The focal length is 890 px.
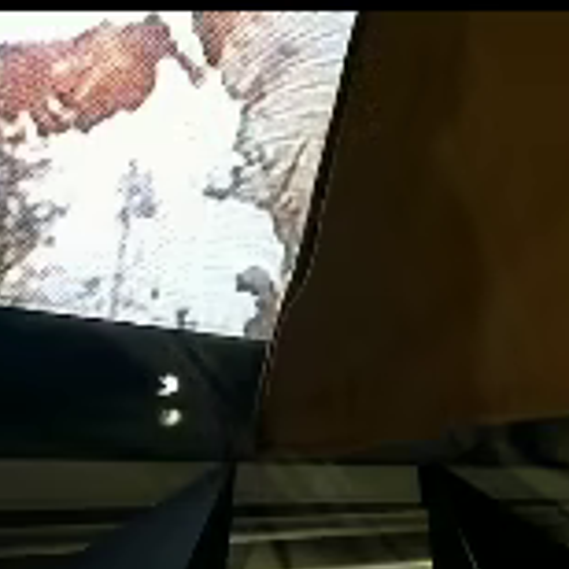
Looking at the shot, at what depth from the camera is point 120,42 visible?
141 millimetres

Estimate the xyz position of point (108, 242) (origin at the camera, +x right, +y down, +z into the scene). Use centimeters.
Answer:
(-2.9, -0.7, 15.0)

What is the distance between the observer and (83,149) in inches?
5.64

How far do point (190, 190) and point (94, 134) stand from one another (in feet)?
0.064

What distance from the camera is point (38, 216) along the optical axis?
14.3 cm

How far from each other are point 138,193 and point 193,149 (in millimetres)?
12

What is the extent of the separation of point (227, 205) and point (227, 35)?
29mm

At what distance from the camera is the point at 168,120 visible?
0.149m

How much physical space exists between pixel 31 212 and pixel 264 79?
0.046 meters

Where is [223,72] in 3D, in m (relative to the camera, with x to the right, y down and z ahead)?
(-0.010, -0.036, 0.151)

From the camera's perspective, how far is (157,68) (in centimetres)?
14.5

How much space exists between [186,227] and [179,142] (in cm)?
1.5

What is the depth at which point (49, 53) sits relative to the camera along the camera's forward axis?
0.136 m

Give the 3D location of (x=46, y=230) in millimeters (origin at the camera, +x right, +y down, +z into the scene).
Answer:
(-38, -9, 144)

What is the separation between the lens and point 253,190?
16.1 cm

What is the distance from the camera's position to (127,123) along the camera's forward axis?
0.478 ft

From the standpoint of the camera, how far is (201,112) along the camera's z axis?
15.2cm
